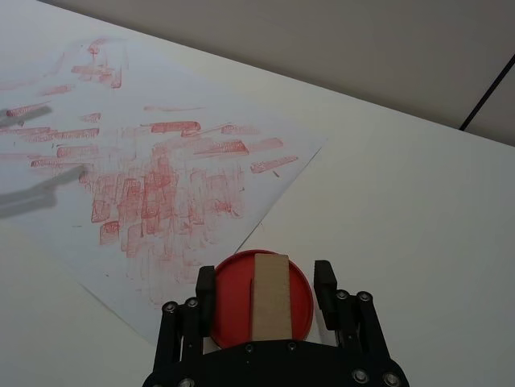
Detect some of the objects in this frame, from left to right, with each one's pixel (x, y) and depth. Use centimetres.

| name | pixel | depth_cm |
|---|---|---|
| white paper sheet | [138, 172] | 24.9 |
| red round lid | [232, 326] | 16.5 |

